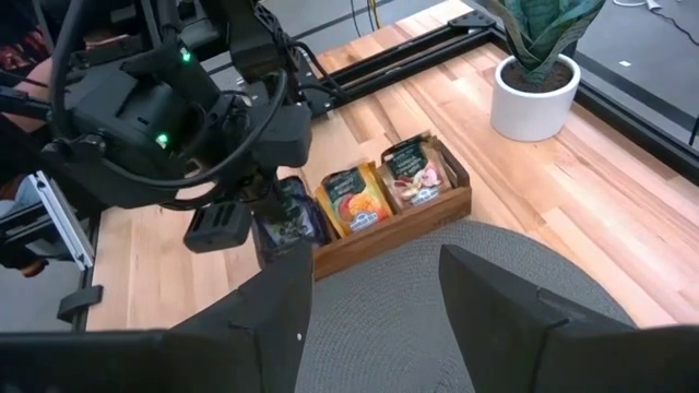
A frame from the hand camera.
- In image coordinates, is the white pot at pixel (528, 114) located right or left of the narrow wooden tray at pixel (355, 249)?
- Right
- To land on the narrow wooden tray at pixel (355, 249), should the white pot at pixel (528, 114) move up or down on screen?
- Down
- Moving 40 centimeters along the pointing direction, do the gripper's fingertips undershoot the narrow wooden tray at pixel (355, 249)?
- No
